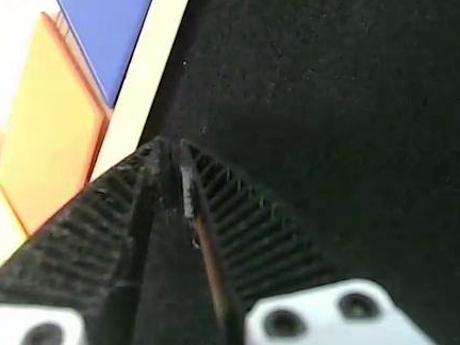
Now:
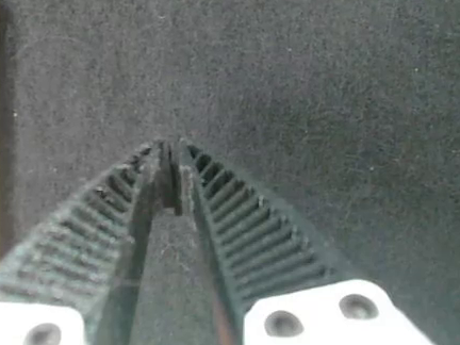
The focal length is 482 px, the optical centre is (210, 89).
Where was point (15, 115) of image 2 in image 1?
[184, 63]
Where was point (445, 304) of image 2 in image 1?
out of view
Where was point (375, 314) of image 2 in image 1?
on the gripper
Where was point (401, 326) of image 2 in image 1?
on the gripper
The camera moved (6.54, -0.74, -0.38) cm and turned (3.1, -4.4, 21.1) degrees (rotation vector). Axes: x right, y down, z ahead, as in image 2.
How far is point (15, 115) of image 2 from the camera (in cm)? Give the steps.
Match in image 1: (184, 63)
Lens distortion: small
Without the rotation = (184, 63) rotated by (-3.1, 4.4, -21.1) degrees = (217, 93)
Disparity in x = 217 - 15 = 202 px
Pixels from centre = 217 - 210 = 7 px
Depth = (focal length * move right - pixels from centre * move ahead) / disparity = (482 * 6.54 - 7 * (-0.38)) / 202 = (3152.28 - (-2.66)) / 202 = 3154.94 / 202 = 15.6 cm
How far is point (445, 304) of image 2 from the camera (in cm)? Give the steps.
Match in image 1: out of view, so can't triangulate
Depth: about 15.4 cm
